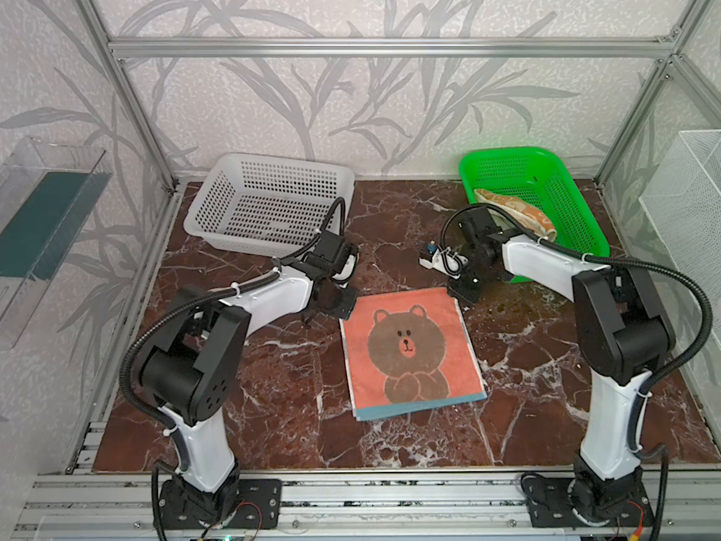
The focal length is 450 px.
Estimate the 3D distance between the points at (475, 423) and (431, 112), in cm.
70.7
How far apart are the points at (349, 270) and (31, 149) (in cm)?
58.3
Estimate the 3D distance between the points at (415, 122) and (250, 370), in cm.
69.5
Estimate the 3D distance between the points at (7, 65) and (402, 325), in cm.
83.7
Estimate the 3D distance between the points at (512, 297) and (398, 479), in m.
0.447
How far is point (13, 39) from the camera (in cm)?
73.7
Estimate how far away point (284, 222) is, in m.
1.147
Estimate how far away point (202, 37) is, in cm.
96.6
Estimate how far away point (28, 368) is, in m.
0.771
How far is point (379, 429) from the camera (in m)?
0.834
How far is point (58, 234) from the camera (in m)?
0.653
